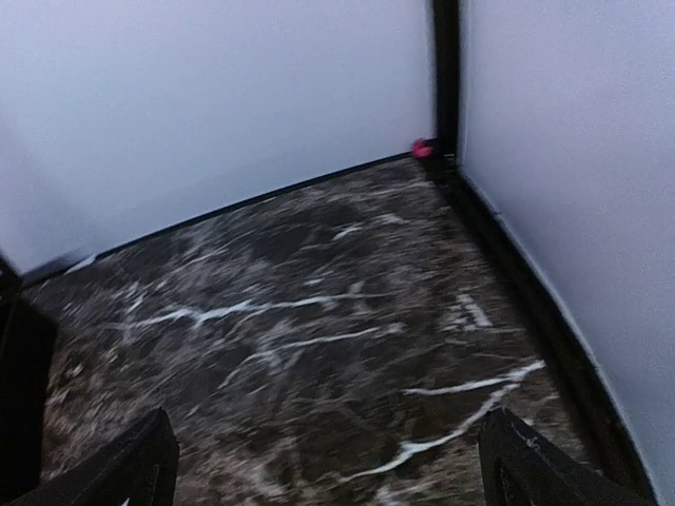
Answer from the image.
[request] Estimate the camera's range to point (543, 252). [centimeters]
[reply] 33.2cm
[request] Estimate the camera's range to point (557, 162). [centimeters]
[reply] 27.1cm
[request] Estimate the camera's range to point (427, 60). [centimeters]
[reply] 38.6cm
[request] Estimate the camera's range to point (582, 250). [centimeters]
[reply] 26.8cm
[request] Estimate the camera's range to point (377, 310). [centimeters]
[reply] 31.6cm
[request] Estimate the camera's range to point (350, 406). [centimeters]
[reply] 26.6cm
